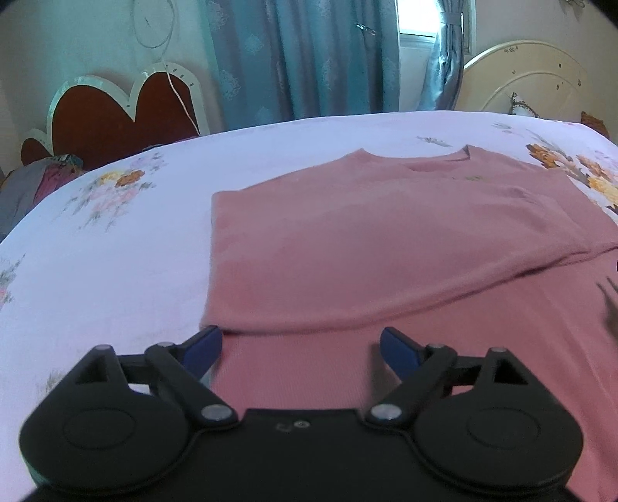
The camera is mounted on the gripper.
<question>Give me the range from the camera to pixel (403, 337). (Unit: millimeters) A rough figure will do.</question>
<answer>~127 mm.</answer>
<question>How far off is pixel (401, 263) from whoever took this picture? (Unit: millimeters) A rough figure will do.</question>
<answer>~209 mm.</answer>
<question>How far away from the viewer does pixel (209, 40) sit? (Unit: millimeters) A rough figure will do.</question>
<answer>~1026 mm.</answer>
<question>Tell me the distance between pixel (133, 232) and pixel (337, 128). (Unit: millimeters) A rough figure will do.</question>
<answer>~377 mm.</answer>
